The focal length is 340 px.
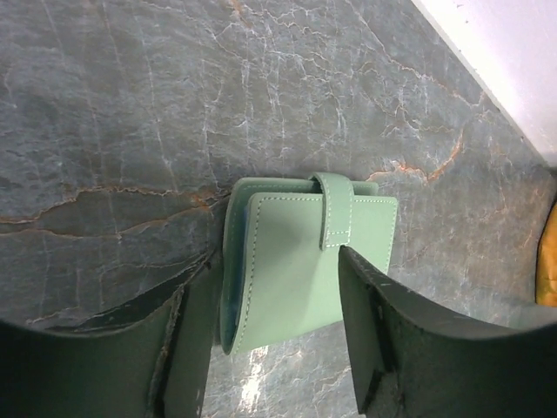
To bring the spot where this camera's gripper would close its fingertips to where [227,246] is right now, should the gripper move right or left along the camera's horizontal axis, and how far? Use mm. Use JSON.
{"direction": "left", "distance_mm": 22}

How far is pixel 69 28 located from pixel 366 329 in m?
0.135

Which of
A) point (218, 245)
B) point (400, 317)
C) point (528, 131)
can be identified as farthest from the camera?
point (528, 131)

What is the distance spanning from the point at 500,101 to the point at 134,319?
0.429m

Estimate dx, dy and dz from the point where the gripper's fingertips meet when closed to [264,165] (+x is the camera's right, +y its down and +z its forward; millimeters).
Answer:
(-8, -41, 19)

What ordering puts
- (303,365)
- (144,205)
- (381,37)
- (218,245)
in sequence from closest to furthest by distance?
(144,205) < (218,245) < (303,365) < (381,37)

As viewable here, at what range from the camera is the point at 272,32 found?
0.546 ft

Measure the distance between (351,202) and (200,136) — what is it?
7.8 centimetres

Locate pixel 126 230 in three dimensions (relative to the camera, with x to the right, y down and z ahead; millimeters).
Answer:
(-59, 8, 128)

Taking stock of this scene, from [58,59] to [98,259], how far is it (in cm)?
6.9

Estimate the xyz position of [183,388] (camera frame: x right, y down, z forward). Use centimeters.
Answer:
(-2.7, 4.7, 9.0)

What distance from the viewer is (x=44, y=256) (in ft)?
0.368

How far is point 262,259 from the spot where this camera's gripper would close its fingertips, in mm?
9

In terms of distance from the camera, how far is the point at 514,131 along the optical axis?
16.15 inches

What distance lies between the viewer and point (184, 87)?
0.139 m

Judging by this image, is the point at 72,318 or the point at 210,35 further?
the point at 210,35

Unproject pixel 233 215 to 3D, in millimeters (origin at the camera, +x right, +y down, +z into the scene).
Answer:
(-21, 2, 144)

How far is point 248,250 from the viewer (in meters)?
0.138

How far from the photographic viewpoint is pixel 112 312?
7.9 cm

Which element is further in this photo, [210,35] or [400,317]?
[210,35]

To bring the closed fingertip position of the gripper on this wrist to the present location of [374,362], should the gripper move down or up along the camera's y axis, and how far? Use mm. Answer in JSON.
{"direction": "down", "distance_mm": 21}

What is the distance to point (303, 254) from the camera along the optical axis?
0.515 feet

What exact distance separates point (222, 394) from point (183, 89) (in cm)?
13.9

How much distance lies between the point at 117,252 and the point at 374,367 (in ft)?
0.319

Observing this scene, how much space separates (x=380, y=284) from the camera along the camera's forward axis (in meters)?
0.099

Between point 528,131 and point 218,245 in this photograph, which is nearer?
point 218,245

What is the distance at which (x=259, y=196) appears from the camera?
0.136m
